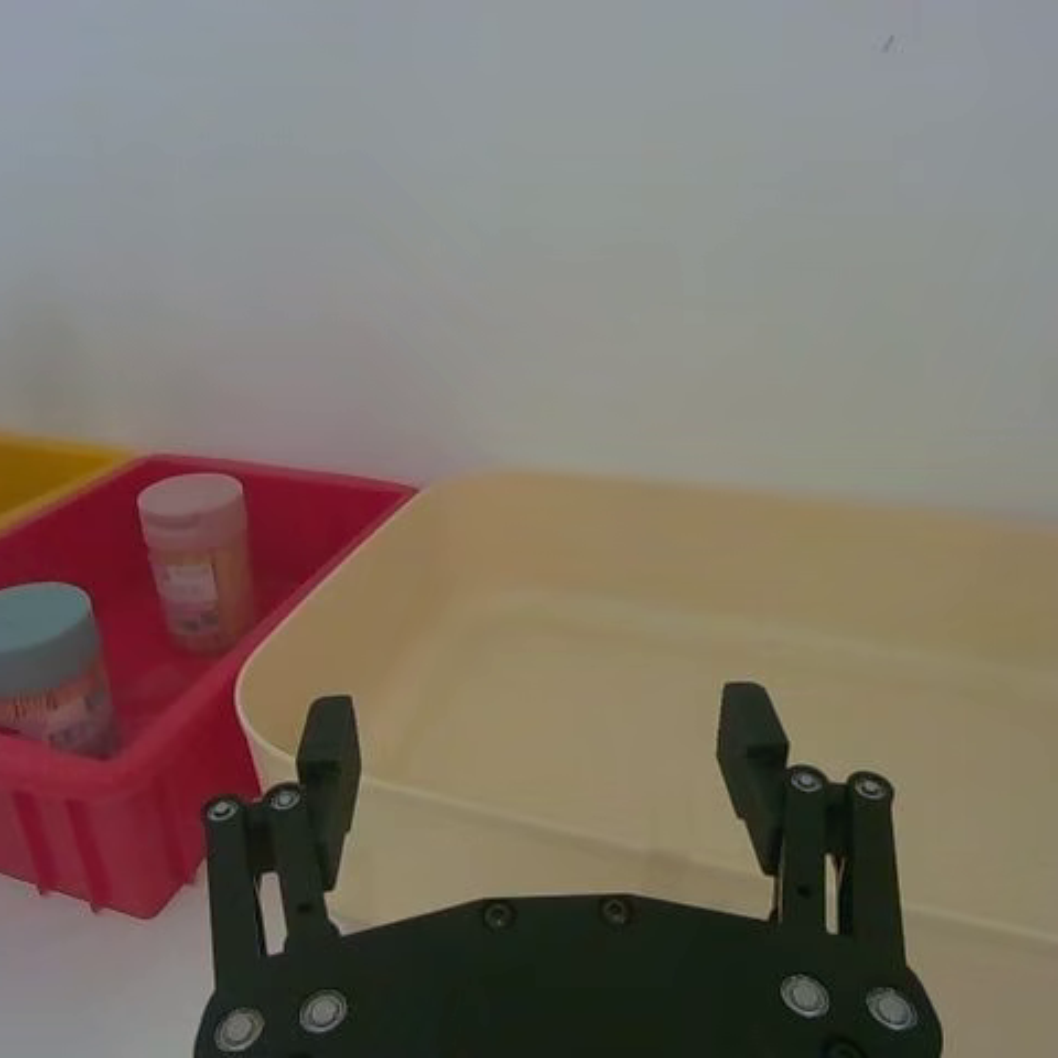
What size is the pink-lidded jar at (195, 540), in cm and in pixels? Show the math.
Physical size ≈ 9.0 cm
Edges: (187, 474), (209, 651)
Size in the image = √((209 − 187)² + (651 − 474)²) = 178 px
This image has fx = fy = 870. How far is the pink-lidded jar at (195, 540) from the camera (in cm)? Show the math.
Distance from the camera = focal length × physical size ÷ size in the image = 870 × 9.0 ÷ 178 = 44.0 cm
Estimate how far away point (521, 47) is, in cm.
38.5
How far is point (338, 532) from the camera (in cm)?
47.8
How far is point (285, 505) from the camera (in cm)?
48.3
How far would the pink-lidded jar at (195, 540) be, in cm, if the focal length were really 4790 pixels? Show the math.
Distance from the camera = focal length × physical size ÷ size in the image = 4790 × 9.0 ÷ 178 = 242.2 cm
